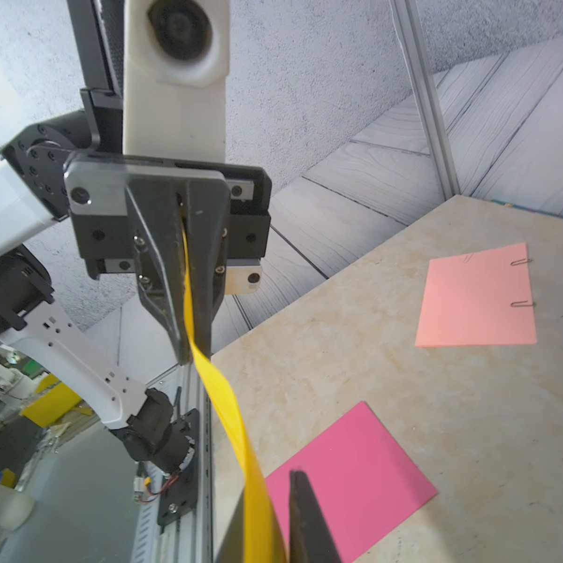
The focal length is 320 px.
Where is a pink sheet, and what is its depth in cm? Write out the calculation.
Pixel: (369, 485)
Opposite edges: (305, 447), (379, 539)
Span in the image = sqrt((379 - 305)^2 + (539 - 447)^2) = 118 px
Physical span: about 13.7 cm
Depth = focal length * physical span / span in the image = 320 * 13.7 / 118 = 37.2 cm
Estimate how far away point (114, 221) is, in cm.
15.8
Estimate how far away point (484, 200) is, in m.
0.68
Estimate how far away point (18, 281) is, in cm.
37.0
